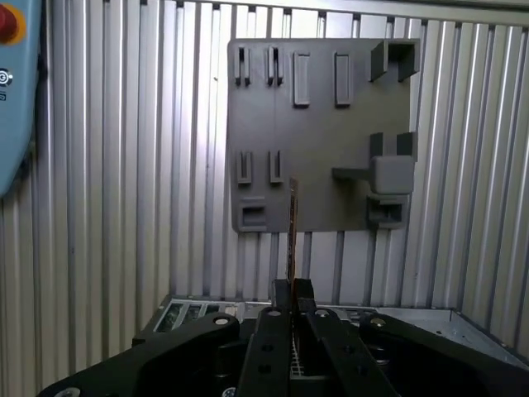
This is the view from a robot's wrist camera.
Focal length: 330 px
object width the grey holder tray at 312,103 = 20.1 centimeters
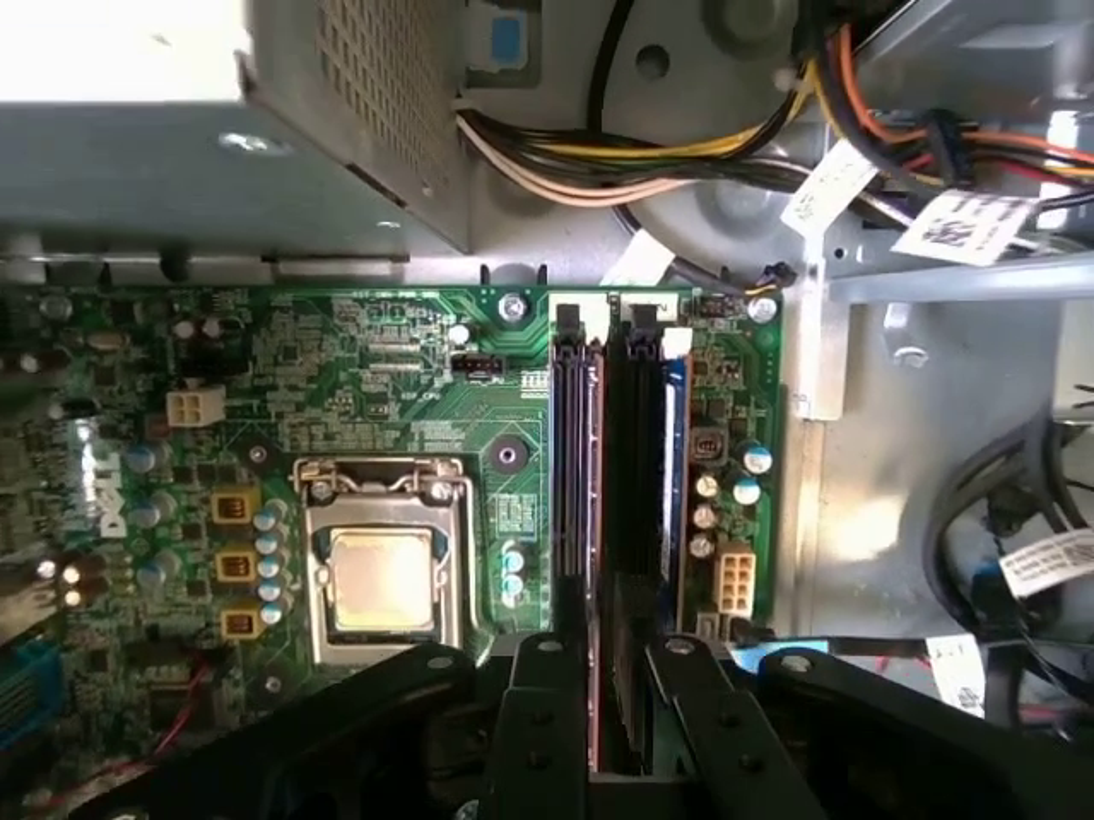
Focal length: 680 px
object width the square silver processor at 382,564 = 3.1 centimeters
